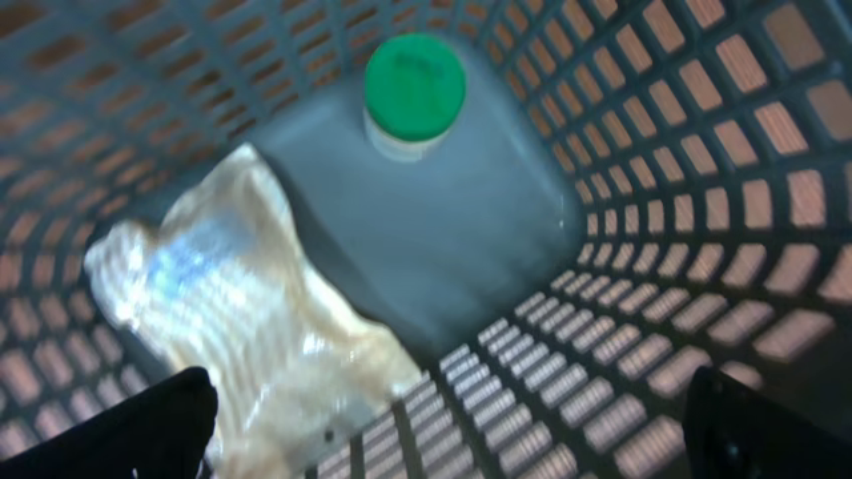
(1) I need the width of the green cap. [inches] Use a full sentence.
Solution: The real width of the green cap is roughly 2.5 inches.
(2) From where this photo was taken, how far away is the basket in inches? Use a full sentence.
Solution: The camera's distance to the basket comes out to 12.8 inches.
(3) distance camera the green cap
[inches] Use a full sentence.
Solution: The green cap has a depth from the camera of 10.9 inches.
